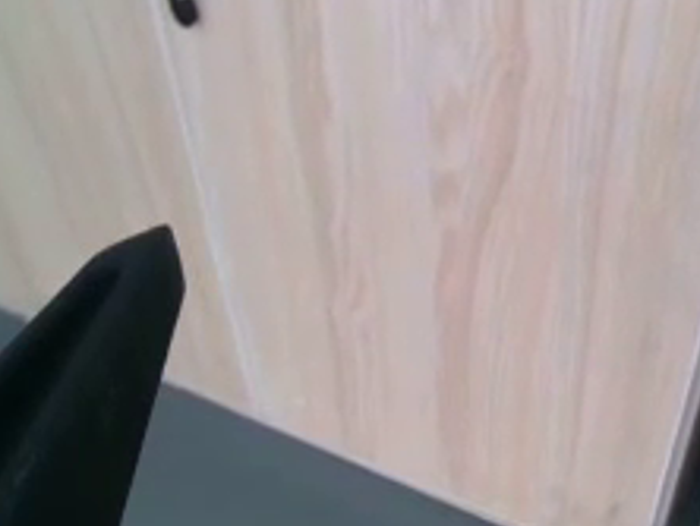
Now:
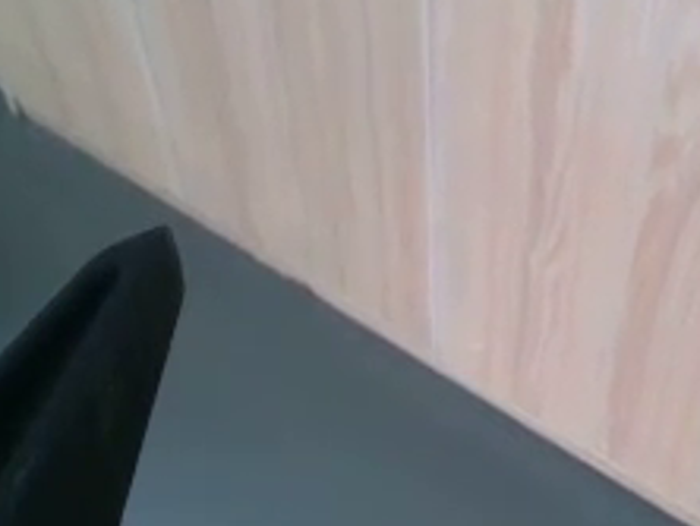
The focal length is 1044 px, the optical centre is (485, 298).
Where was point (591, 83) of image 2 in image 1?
[356, 128]
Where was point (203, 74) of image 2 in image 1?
out of view
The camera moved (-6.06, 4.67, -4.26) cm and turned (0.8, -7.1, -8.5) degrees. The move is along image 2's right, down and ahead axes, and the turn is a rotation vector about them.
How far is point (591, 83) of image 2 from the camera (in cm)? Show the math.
Same point in image 1: (356, 128)
Lens distortion: small
Without the rotation = (356, 128) rotated by (-0.8, 7.1, 8.5) degrees = (511, 136)
Disparity in x = 511 - 591 = -80 px
Pixels from centre = 511 - 485 = 26 px
Depth = (focal length × move right - pixels from centre × move ahead) / disparity = (1044 × (-6.06) - 26 × (-4.26)) / (-80) = (-6326.64 - (-110.76)) / (-80) = -6215.88 / (-80) = 77.7 cm
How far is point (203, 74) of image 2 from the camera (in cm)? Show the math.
Same point in image 1: out of view, so can't triangulate
Depth by eye ≈ 108.1 cm
